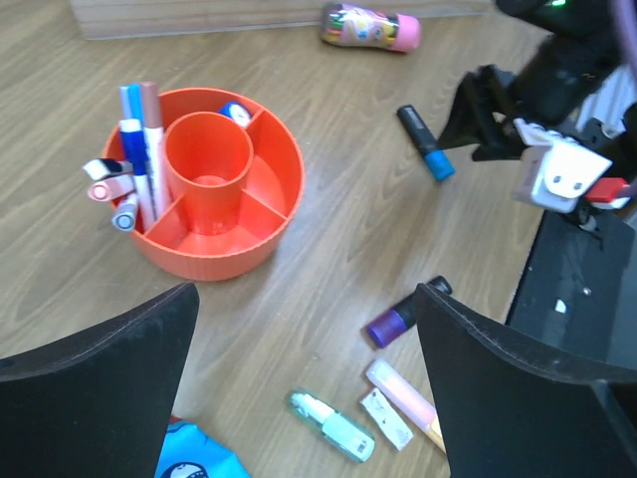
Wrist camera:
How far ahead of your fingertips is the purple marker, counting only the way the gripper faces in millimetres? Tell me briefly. Approximately 108 mm.
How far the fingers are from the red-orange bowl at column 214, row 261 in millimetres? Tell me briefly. Around 153 mm, I'd say.
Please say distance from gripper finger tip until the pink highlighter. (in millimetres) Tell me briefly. Around 255 mm to the pink highlighter.
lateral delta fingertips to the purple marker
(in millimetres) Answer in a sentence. That's 82 mm right.
